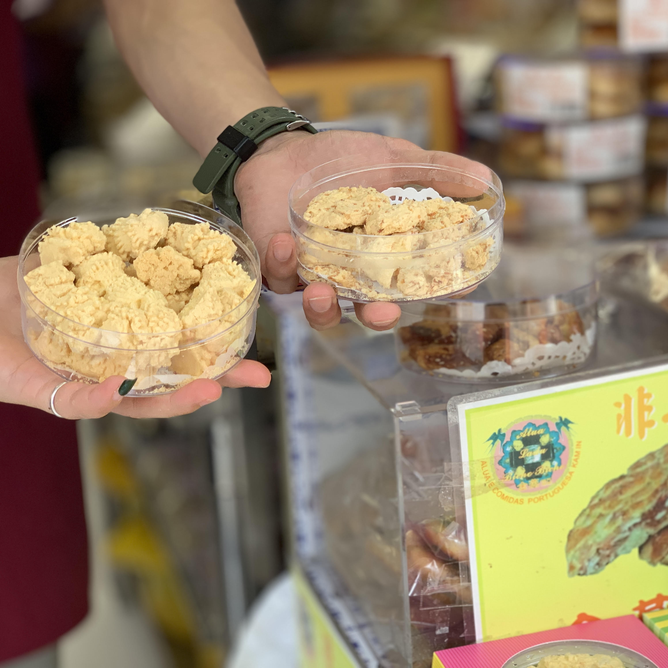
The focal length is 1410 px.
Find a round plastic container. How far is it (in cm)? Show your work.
Location: (141, 348)
Edges: (25, 334), (255, 314)
Apparent span = √((255 − 25)² + (334 − 314)²) = 231 px
Physical span ≈ 11.6 cm
Distance from the camera = focal length × physical span / apparent span = 1410 × 11.6 / 231 = 70.8 cm
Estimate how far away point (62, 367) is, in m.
0.71
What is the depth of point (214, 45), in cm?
89.6
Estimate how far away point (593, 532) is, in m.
0.81
